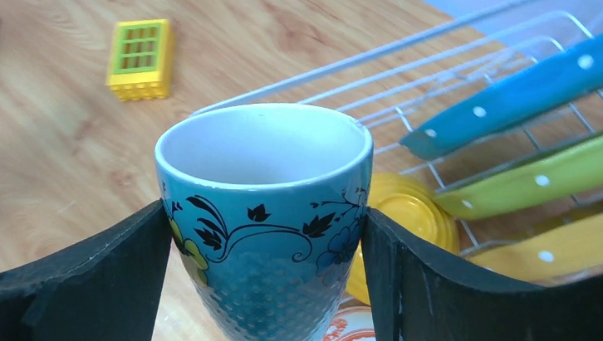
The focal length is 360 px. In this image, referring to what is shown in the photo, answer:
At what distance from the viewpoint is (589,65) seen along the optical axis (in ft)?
0.69

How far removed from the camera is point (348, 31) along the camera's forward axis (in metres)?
0.46

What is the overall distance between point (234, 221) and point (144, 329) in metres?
0.05

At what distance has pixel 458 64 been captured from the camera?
44.2 cm

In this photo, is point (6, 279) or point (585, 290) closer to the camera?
point (585, 290)

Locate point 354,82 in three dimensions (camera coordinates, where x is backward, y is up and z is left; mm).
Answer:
(-435, 106, -63)

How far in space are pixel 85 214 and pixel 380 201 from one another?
12.24 inches

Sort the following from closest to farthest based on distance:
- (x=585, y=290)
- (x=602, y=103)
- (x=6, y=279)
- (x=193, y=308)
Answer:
(x=585, y=290) → (x=6, y=279) → (x=193, y=308) → (x=602, y=103)

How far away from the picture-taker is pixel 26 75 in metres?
0.45

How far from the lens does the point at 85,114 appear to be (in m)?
0.42

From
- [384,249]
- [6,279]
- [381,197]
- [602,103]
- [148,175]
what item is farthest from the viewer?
[602,103]

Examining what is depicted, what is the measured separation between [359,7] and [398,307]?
0.46 metres

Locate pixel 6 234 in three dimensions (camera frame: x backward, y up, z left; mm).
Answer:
(-366, -70, 321)

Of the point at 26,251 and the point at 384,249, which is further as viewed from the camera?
the point at 26,251

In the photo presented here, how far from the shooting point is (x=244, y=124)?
6.31 inches

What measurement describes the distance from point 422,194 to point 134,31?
0.38 meters

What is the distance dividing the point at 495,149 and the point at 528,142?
0.126 ft

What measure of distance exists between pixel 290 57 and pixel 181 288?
0.980 feet

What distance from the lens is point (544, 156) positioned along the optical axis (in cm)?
22.2

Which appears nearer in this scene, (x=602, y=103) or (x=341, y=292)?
(x=341, y=292)

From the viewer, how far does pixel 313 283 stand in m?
0.12

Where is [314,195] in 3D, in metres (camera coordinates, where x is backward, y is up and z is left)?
(-0.104, -0.007, -0.004)

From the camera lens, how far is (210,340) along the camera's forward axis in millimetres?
329
